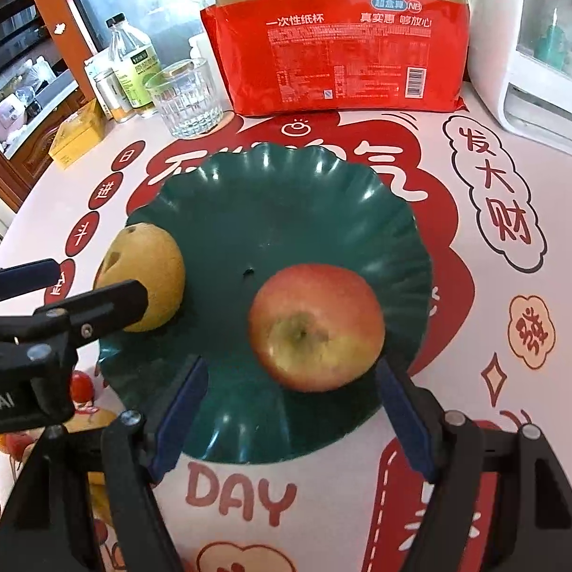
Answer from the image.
Panning a tight window horizontally from the red apple at (316, 326) toward the yellow pear at (149, 274): is that a pan to the left or right?
left
In a per-half count of items, which half's total, left or right, does the yellow pear at (149, 274) add to?
left
